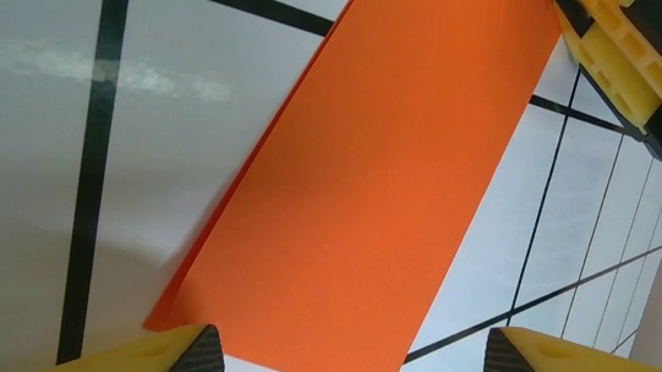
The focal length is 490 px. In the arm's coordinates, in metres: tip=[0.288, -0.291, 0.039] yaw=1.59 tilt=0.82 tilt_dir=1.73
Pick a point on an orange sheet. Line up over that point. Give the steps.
Orange sheet: pixel (317, 267)
Where the gripper would land: (259, 287)
Gap right in the picture ≈ 0.018 m
Gap up in the picture ≈ -0.002 m
Picture right, in the arm's axes = (cos(yaw), sin(yaw)) = (cos(1.59), sin(1.59)) = (-0.019, 1.000)
Picture up, in the arm's axes = (-sin(yaw), cos(yaw)) = (-1.000, -0.019)
Move = gap right · picture right + gap up · picture up = 0.018 · (-0.019, 1.000) + (-0.002) · (-1.000, -0.019) = (0.002, 0.018) m
New position = tip + move = (0.288, -0.291) + (0.002, 0.018) = (0.290, -0.273) m
Length of the move = √(0.002² + 0.018²) = 0.018 m
Lined up before the move (within 0.02 m)? 0.018 < 0.02, so yes
